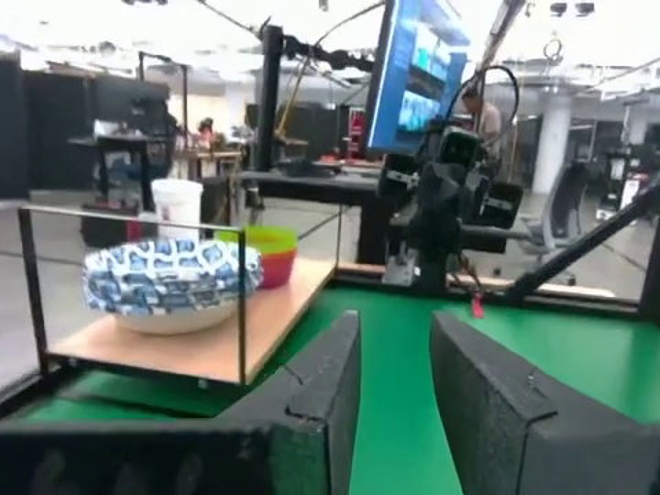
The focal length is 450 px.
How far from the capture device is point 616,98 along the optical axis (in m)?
4.399

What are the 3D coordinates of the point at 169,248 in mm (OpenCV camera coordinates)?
(-190, 1, 542)

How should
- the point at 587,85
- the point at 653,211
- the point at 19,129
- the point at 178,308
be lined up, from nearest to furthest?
the point at 178,308
the point at 653,211
the point at 587,85
the point at 19,129

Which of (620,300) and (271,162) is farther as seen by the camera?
(271,162)

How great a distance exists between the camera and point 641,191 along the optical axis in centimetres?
66.1

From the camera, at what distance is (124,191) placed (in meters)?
4.738

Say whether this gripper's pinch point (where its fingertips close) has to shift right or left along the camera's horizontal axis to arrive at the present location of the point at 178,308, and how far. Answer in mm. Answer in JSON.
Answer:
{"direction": "left", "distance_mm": 157}

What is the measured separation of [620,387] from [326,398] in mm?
561

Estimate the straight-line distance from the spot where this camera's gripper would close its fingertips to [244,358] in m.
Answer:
0.305

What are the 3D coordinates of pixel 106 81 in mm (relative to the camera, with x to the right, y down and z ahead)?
(-2095, -1558, 4301)

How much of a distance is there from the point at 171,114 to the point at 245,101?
961 mm

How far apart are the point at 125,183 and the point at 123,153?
31.9 centimetres

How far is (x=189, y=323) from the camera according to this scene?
0.436 metres

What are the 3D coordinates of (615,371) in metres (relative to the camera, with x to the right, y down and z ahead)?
(0.353, 0.154, 0.526)

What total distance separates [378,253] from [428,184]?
643mm

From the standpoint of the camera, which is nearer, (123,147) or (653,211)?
(653,211)

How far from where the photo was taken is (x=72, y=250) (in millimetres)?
3895

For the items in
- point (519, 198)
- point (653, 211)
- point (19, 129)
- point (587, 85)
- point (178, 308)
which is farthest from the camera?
point (19, 129)

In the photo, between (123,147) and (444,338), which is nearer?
(444,338)

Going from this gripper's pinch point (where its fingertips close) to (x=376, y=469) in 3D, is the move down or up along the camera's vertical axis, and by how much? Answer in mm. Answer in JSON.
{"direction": "down", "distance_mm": 161}

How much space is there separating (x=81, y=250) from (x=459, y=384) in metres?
4.389

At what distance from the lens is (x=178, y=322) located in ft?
1.409

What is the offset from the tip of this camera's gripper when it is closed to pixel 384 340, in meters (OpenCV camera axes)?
(0.056, 0.102, 0.474)

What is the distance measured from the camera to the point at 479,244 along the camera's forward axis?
1.095 m

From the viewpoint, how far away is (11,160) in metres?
5.097

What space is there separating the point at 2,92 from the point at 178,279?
5.903 m

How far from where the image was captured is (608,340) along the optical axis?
61.5 cm
